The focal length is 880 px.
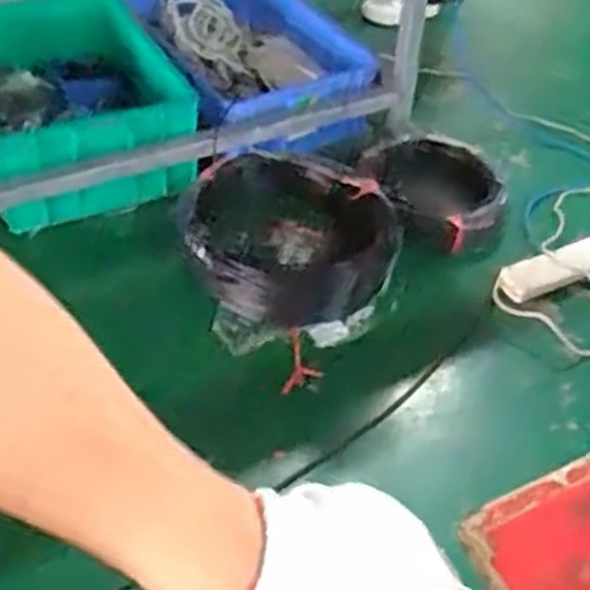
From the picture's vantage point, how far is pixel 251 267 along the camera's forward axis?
5.308 feet

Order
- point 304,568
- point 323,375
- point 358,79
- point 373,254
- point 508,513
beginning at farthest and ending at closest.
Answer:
point 358,79
point 373,254
point 323,375
point 508,513
point 304,568

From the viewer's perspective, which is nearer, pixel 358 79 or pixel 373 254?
pixel 373 254

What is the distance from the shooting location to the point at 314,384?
5.077 ft

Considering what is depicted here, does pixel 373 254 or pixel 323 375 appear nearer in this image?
pixel 323 375

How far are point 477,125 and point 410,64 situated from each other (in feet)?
0.823

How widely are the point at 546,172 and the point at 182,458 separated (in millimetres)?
1873

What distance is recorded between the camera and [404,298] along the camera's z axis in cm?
169.3

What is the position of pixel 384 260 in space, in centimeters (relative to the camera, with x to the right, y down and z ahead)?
(17.9, -7.0, 172.8)

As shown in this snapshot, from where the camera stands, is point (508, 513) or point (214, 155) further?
point (214, 155)

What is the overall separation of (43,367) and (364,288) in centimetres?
134.4

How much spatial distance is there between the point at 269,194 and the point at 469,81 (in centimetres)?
77.6

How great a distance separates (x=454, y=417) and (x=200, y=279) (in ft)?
1.711

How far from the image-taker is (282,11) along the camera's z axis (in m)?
2.285

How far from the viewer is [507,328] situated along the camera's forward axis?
1651 millimetres

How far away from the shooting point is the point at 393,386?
157.9cm

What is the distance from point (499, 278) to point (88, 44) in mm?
1060

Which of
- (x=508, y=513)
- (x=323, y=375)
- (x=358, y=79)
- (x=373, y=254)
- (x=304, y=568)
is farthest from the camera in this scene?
(x=358, y=79)

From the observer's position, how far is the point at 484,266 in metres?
1.731

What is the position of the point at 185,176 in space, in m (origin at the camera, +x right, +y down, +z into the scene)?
(-0.219, -0.243, 1.821)

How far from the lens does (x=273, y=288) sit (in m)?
1.671

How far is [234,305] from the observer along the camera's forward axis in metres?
1.623

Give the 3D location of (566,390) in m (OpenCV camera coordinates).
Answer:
(0.495, 0.174, 1.576)
